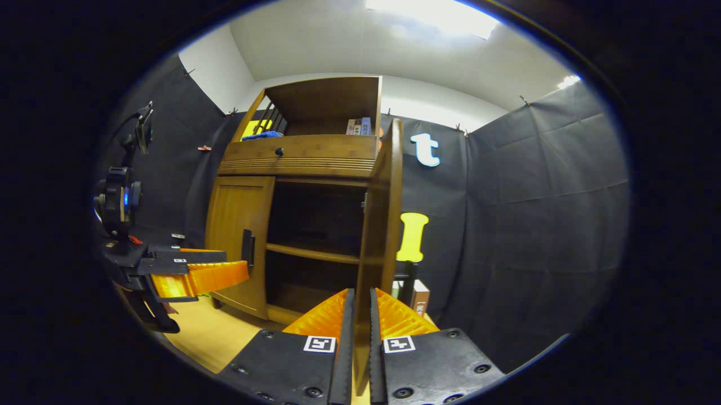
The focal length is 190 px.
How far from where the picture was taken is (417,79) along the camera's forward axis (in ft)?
5.281

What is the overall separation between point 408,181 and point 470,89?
1951 mm

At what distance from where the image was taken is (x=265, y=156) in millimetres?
487

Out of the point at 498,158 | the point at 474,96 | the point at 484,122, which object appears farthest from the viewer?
the point at 474,96

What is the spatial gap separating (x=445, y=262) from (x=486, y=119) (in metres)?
1.788

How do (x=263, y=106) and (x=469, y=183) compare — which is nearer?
(x=469, y=183)

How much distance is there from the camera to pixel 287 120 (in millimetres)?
922

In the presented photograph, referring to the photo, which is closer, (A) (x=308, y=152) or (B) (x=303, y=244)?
(A) (x=308, y=152)

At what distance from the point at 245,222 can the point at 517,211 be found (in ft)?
3.558

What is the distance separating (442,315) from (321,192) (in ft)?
3.590

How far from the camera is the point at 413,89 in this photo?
152.3 cm

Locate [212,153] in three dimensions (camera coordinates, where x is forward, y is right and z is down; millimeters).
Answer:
(906, -1068, -431)

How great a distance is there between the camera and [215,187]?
47.4cm

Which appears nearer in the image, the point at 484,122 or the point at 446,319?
the point at 446,319

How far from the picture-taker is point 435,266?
3.083ft

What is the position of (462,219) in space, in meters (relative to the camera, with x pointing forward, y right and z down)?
(0.962, 0.600, 0.087)

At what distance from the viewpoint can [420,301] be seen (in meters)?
0.427

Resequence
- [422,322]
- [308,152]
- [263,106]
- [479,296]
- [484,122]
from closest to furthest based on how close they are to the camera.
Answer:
[422,322]
[308,152]
[479,296]
[263,106]
[484,122]

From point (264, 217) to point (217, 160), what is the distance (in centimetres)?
95.0

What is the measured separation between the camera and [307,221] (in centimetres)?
79.3

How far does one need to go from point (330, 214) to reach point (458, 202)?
74.4 centimetres

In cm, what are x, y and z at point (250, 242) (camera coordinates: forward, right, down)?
(41.8, -30.3, 11.0)

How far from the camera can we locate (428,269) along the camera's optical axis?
0.942 m
